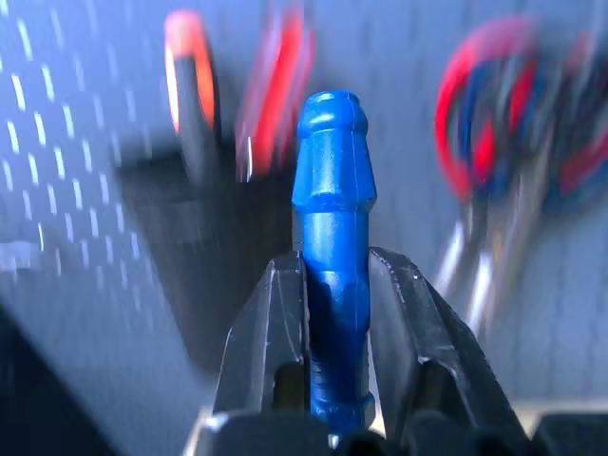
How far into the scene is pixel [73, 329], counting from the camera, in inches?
14.1 in, roughly.
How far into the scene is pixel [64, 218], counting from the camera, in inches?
11.2 in, roughly.
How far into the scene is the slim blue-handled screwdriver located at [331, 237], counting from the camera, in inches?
3.7 in, roughly.
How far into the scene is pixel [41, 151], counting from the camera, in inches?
10.2 in, roughly.
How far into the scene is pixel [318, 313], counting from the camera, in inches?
3.7 in, roughly.
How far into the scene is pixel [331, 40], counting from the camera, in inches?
7.5 in, roughly.
